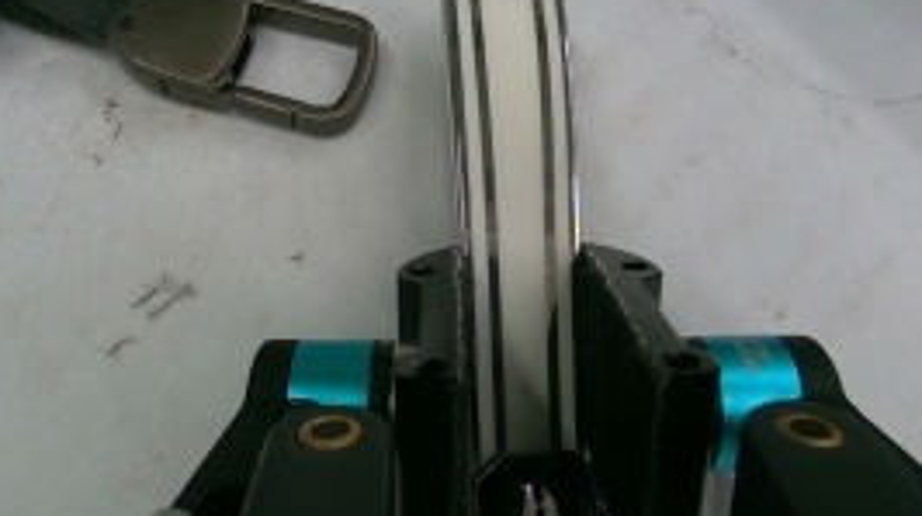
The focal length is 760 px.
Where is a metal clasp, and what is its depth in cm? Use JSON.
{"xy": [185, 15], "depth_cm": 11.9}
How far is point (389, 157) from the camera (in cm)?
12.1
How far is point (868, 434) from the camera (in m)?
0.064
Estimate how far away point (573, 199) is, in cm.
9.2
